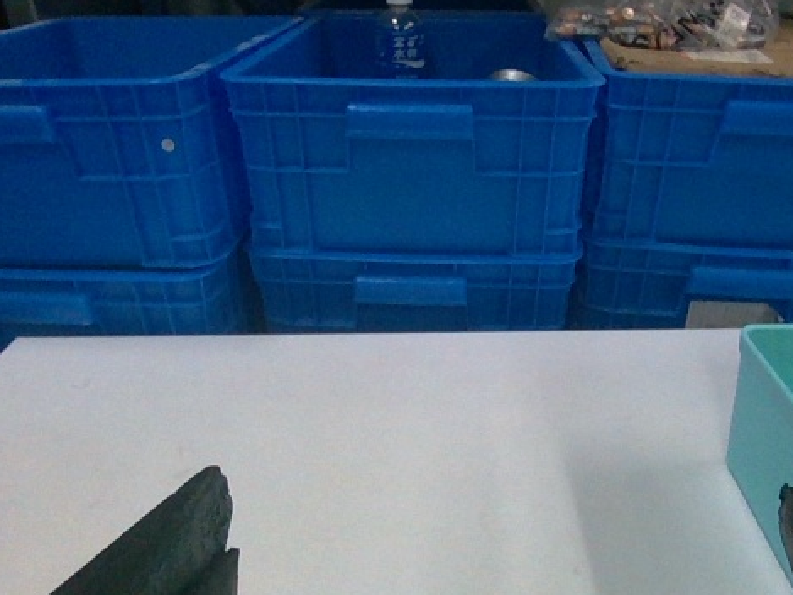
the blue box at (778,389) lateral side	right
